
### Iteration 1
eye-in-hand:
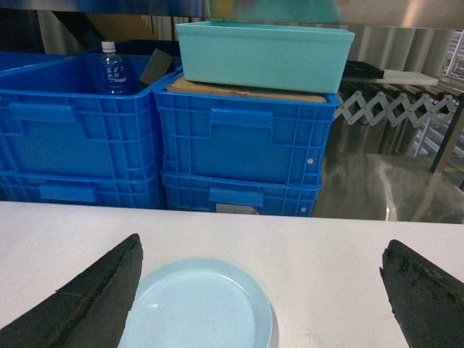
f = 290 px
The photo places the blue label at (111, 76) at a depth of 74.3 cm.
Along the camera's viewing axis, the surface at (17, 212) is 51.8 cm out.
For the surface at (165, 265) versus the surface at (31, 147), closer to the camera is the surface at (165, 265).

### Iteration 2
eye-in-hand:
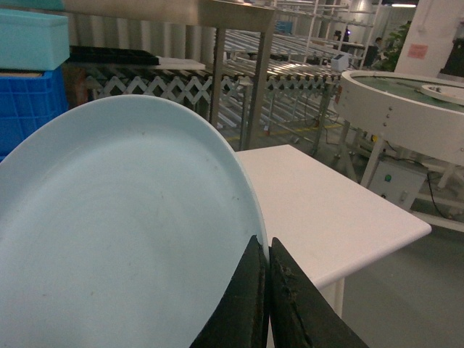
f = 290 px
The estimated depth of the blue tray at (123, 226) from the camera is 14.2 cm.
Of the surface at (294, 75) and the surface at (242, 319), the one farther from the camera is the surface at (294, 75).

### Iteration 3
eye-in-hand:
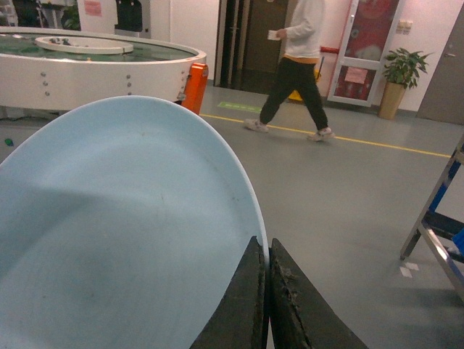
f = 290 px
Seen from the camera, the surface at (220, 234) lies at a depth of 12.2 cm.
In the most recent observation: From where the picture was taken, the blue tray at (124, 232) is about 14.2 cm away.
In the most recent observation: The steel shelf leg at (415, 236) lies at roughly 154.3 cm from the camera.

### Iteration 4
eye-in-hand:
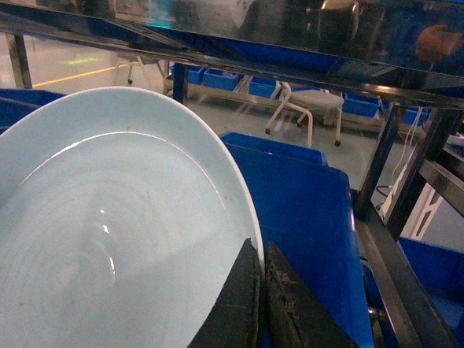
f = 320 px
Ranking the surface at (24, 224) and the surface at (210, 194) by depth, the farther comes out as the surface at (24, 224).
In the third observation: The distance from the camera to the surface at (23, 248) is 15.2 cm.
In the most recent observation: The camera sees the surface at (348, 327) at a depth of 27.4 cm.
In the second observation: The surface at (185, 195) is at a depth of 13.3 cm.
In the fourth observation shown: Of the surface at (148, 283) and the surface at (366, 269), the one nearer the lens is the surface at (148, 283).
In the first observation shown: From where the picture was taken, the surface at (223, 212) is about 59.4 cm away.
